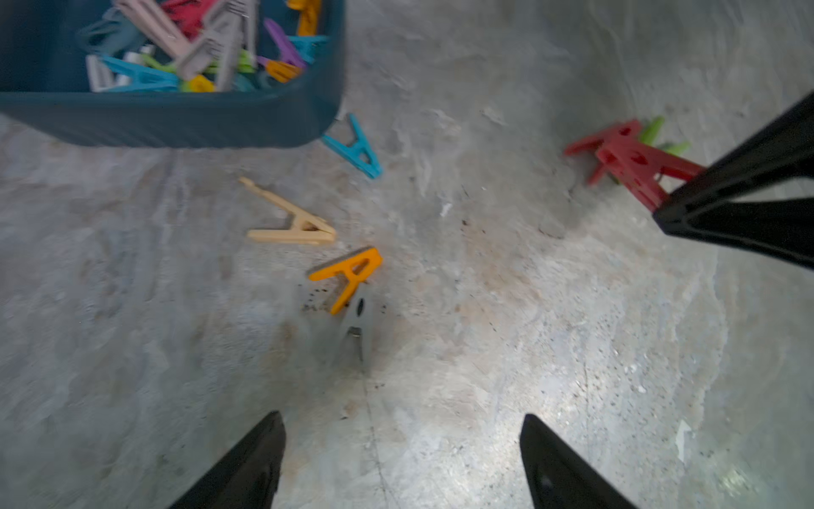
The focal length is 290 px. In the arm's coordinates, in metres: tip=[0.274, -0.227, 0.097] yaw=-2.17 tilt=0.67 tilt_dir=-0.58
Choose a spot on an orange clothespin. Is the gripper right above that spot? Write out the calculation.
Orange clothespin: pixel (357, 266)
Where the gripper would land: (403, 371)
Offset right in the picture ≈ -0.031 m
Offset up in the picture ≈ 0.065 m
Picture right, in the arm's axes = (cos(yaw), sin(yaw)) = (cos(-2.17), sin(-2.17)) = (-0.564, -0.826)
Picture up, in the arm's axes = (-sin(yaw), cos(yaw)) = (0.826, -0.564)
Move = offset right × picture right + offset up × picture up = -0.031 × (-0.564, -0.826) + 0.065 × (0.826, -0.564) = (0.071, -0.011) m
Target = tip + move = (0.274, -0.227) + (0.071, -0.011) = (0.345, -0.238) m
Distance to move = √(0.071² + (-0.011)²) = 0.072 m
Lined up (within 0.02 m)? 0.072 ≥ 0.02, so no
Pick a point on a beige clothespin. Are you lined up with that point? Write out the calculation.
Beige clothespin: pixel (309, 230)
Where the gripper would land: (403, 371)
Offset right in the picture ≈ -0.065 m
Offset up in the picture ≈ 0.088 m
Picture right, in the arm's axes = (cos(yaw), sin(yaw)) = (cos(-2.17), sin(-2.17)) = (-0.564, -0.826)
Picture up, in the arm's axes = (-sin(yaw), cos(yaw)) = (0.826, -0.564)
Move = offset right × picture right + offset up × picture up = -0.065 × (-0.564, -0.826) + 0.088 × (0.826, -0.564) = (0.109, 0.004) m
Target = tip + move = (0.274, -0.227) + (0.109, 0.004) = (0.383, -0.223) m
Distance to move = √(0.109² + 0.004²) = 0.109 m
Lined up (within 0.02 m)? 0.109 ≥ 0.02, so no
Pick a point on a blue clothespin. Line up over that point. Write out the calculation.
Blue clothespin: pixel (360, 147)
Where the gripper would land: (403, 371)
Offset right in the picture ≈ -0.030 m
Offset up in the picture ≈ 0.144 m
Picture right, in the arm's axes = (cos(yaw), sin(yaw)) = (cos(-2.17), sin(-2.17)) = (-0.564, -0.826)
Picture up, in the arm's axes = (-sin(yaw), cos(yaw)) = (0.826, -0.564)
Move = offset right × picture right + offset up × picture up = -0.030 × (-0.564, -0.826) + 0.144 × (0.826, -0.564) = (0.136, -0.056) m
Target = tip + move = (0.274, -0.227) + (0.136, -0.056) = (0.410, -0.283) m
Distance to move = √(0.136² + (-0.056)²) = 0.147 m
Lined up to begin with (within 0.02 m)? 0.147 ≥ 0.02, so no
